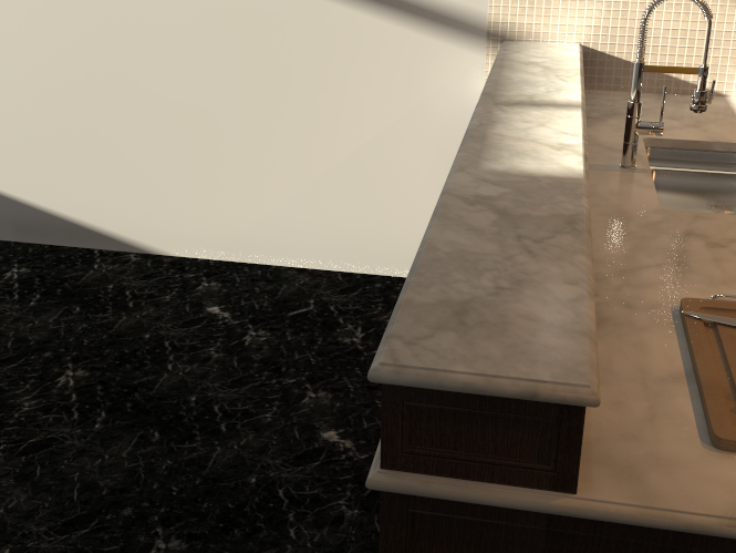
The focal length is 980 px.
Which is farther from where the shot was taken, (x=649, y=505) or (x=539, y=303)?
(x=539, y=303)

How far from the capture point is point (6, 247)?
474 cm

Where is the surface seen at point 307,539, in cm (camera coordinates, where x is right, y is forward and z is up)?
(-17, 277, -73)

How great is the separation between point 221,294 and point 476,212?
95.1 inches

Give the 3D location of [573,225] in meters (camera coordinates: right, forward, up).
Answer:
(0.41, 1.96, 0.10)

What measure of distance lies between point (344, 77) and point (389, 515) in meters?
2.91

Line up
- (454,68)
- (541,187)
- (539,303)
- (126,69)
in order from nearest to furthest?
(539,303) → (541,187) → (454,68) → (126,69)

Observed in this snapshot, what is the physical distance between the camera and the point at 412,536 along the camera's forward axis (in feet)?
5.11

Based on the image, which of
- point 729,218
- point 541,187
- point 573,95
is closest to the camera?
point 541,187

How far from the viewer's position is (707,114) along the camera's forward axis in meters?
3.62

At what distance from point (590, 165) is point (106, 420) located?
70.8 inches

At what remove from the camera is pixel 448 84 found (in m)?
4.10

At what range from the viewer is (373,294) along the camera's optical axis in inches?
169

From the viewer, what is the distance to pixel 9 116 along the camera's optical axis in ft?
15.0

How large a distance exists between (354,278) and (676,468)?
3001mm

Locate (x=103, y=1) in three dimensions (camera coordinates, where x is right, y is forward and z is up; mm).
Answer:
(-1170, 4248, 1213)

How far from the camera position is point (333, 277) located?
4.47 m

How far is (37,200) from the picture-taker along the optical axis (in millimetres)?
4699

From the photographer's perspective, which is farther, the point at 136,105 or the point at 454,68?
the point at 136,105

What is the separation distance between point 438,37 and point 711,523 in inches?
116

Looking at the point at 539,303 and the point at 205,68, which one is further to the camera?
the point at 205,68

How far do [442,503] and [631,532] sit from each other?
11.0 inches

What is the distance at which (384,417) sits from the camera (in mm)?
1462
